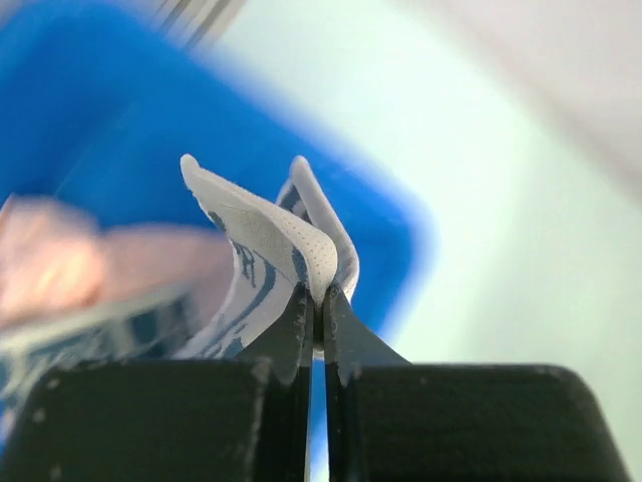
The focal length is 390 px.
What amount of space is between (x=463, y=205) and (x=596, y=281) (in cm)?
25.3

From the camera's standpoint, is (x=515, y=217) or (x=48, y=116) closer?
(x=48, y=116)

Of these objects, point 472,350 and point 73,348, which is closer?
point 73,348

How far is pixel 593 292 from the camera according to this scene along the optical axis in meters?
0.562

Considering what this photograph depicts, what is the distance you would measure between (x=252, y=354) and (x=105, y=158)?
36.1 cm

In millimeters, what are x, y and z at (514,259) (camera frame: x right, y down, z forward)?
(260, 26, 519)

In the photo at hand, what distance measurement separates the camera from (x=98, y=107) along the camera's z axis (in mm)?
342

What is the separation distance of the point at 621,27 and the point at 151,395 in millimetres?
530

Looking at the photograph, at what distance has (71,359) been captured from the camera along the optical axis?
308 millimetres

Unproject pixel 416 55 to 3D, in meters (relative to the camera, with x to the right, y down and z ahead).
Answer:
(0.125, -0.236, 0.501)

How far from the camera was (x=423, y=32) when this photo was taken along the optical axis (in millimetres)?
507

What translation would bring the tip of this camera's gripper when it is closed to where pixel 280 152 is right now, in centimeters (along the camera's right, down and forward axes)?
(-3.0, -8.8, 16.7)

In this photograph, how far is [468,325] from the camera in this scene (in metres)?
0.484

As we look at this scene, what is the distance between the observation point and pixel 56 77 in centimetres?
29.1

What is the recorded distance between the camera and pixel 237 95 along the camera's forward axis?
0.977 feet

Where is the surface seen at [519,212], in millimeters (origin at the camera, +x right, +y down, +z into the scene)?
(272, -37, 530)

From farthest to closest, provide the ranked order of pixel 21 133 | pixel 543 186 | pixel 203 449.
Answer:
pixel 543 186
pixel 21 133
pixel 203 449

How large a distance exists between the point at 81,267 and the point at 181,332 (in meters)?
0.098

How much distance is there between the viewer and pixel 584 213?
571 mm

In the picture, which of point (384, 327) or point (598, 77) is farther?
point (598, 77)

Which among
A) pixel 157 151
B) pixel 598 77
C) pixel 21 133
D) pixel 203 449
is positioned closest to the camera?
pixel 203 449

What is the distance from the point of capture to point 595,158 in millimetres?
556

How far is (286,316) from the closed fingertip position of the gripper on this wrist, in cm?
4.4

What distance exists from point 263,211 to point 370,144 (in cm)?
34.5

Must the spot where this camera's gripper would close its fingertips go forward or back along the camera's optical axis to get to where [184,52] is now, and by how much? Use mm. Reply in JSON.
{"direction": "forward", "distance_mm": 140}

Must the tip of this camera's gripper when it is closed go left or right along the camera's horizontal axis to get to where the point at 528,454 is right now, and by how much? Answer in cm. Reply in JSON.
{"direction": "right", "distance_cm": 1.8}

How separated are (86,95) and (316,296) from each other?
0.310 meters
